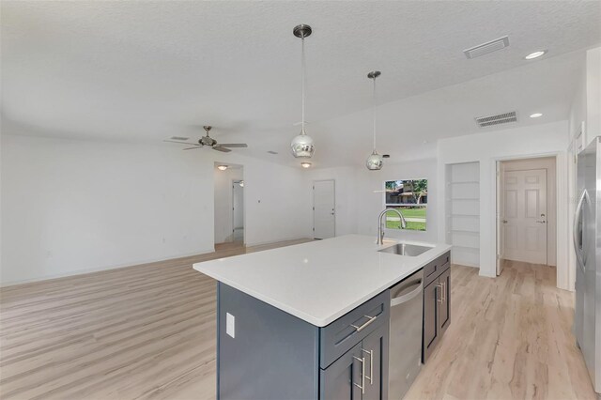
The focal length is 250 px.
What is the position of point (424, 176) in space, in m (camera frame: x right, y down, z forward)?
(3.24, -0.60, 6.59)

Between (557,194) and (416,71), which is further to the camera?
(557,194)

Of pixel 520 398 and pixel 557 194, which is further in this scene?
pixel 557 194

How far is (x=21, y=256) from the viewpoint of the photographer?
409 centimetres

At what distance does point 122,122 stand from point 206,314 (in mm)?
3137

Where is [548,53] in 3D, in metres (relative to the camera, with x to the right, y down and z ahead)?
(2.24, -1.32, 2.29)

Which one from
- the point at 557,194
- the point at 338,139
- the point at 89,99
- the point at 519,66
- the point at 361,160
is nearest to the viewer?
the point at 519,66

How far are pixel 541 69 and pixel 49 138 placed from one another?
22.9 ft

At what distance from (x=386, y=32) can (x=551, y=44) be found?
1474 mm

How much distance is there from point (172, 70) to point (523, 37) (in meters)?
3.05

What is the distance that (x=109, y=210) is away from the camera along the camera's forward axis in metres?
4.91

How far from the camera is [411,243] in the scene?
8.33 ft

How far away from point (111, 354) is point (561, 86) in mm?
5334

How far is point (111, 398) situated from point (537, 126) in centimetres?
601

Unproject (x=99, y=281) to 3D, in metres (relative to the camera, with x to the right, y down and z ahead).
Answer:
(-3.34, 1.35, 4.19)

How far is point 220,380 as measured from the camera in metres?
1.62

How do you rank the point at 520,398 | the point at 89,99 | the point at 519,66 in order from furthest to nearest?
the point at 89,99, the point at 519,66, the point at 520,398

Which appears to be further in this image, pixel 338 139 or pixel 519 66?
pixel 338 139

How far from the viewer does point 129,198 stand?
5.16 m

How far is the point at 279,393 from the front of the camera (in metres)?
1.19

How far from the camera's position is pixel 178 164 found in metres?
5.84

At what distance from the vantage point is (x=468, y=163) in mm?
5000

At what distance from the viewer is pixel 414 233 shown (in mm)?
6836
